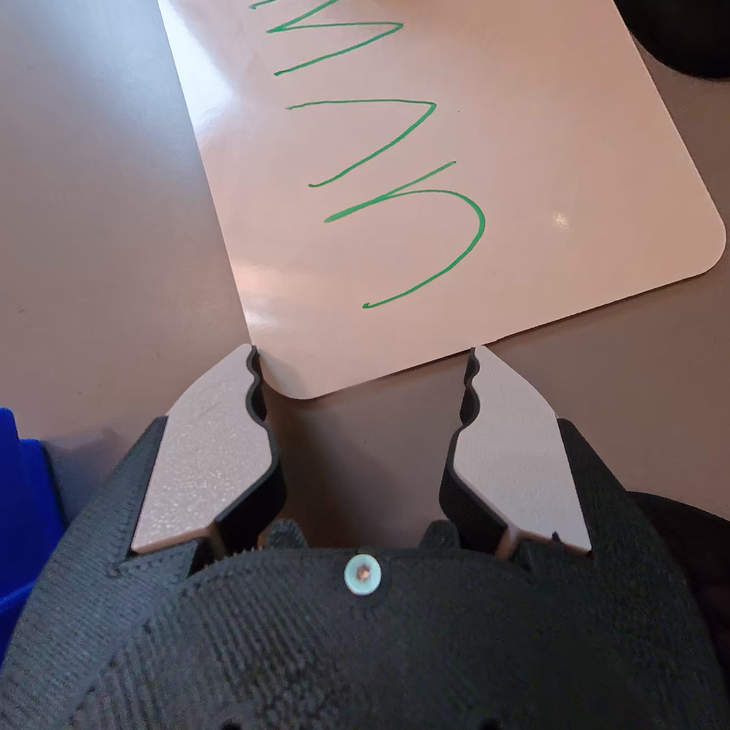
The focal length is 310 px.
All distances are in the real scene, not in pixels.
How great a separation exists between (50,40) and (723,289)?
0.366 metres

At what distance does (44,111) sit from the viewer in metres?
0.159

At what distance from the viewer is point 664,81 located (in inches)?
6.22

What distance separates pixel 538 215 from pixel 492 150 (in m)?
0.040

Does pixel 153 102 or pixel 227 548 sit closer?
pixel 227 548

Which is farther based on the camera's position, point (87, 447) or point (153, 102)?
point (153, 102)

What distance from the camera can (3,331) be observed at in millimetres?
146

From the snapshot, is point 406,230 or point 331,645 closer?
point 331,645

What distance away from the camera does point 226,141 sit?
156 mm

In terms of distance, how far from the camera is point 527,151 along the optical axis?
6.04 inches

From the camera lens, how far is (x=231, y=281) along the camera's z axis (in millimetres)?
148

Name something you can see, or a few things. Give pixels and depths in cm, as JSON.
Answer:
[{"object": "white whiteboard", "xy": [533, 165], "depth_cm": 15.3}, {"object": "grey table", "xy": [99, 197], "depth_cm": 15.4}]

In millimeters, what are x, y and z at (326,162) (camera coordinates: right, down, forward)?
(-19, -102, 154)

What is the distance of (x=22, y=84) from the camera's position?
0.161m

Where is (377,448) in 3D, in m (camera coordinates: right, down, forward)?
(0.006, 0.038, 0.138)

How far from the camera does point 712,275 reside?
146 mm

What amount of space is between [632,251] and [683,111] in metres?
0.083

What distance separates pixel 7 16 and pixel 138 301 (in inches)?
7.11
